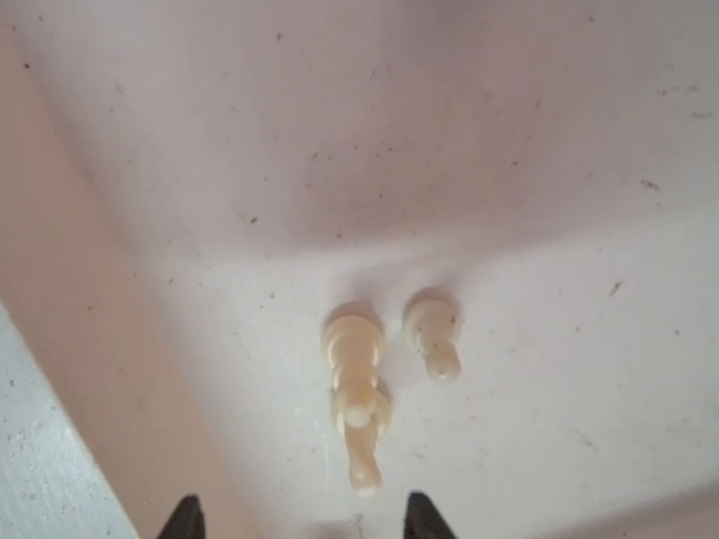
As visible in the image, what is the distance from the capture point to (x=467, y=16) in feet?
0.41

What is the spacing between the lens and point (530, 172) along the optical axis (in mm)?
138

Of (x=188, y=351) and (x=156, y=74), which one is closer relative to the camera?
(x=156, y=74)

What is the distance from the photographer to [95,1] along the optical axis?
0.383ft

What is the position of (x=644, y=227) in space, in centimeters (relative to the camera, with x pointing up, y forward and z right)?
(1.1, 14.5, 7.5)

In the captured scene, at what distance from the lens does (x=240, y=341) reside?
14.7cm

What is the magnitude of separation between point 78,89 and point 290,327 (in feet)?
0.27

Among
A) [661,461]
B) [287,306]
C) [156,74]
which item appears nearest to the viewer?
[156,74]

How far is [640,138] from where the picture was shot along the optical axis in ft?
0.45

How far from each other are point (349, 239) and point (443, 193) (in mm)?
28

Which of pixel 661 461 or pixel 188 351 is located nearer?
pixel 188 351

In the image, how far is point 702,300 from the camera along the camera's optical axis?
6.02 inches

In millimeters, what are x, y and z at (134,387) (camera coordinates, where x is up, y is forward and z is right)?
(-29, 129, -60)

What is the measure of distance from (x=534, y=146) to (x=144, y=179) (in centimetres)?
10.4

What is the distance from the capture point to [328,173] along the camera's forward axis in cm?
13.4

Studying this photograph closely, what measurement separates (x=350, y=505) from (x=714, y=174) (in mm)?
136

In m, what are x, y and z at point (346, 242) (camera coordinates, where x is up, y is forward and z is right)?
(0.007, 0.140, -0.005)

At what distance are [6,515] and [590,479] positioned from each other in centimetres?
19.0

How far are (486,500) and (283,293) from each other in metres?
0.09

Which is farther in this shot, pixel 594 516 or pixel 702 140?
pixel 594 516

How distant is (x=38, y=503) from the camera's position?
162mm

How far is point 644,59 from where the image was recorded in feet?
0.43

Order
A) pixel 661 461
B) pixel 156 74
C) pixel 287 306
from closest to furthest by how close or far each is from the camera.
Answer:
pixel 156 74, pixel 287 306, pixel 661 461
